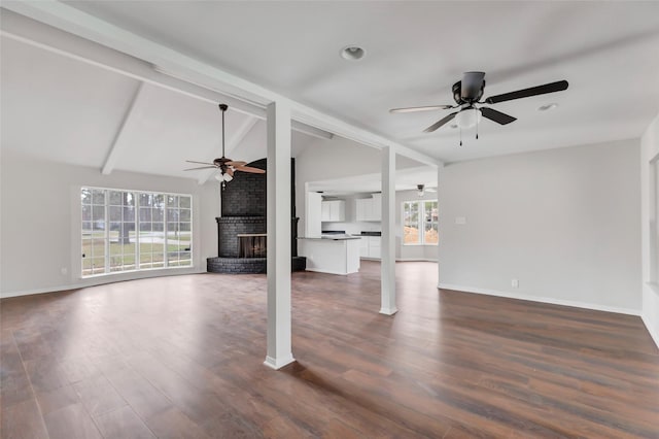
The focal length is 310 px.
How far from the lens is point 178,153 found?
6.85 metres

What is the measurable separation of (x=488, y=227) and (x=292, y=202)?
5.22m

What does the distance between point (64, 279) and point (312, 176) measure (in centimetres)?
582

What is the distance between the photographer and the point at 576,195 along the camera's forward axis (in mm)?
4633

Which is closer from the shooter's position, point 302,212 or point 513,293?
point 513,293

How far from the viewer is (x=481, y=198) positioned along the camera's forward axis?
18.3ft

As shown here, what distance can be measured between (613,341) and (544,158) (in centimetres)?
282

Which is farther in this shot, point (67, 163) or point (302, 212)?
point (302, 212)

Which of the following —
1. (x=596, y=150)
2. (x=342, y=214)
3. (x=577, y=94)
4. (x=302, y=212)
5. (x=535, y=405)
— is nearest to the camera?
(x=535, y=405)

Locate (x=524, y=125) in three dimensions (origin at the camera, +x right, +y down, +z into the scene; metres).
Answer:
(2.38, -1.15, 3.73)

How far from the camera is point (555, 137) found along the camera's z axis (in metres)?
4.24

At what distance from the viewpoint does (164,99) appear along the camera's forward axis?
16.8 feet

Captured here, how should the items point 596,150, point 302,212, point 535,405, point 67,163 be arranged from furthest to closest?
point 302,212 → point 67,163 → point 596,150 → point 535,405

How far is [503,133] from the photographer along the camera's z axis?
4.06 m

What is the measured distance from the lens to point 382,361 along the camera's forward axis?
113 inches

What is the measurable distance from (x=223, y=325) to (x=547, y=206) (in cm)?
516

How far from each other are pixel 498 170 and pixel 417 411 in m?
4.57

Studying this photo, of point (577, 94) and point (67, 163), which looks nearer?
point (577, 94)

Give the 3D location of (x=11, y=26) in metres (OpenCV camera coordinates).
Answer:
(-3.16, -1.92, 3.04)

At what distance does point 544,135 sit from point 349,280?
4.44 meters

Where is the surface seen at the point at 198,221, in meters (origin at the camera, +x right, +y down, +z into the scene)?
(-3.51, 0.04, 8.19)

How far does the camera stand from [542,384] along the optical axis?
2.44 metres

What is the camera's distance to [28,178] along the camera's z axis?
18.9 ft
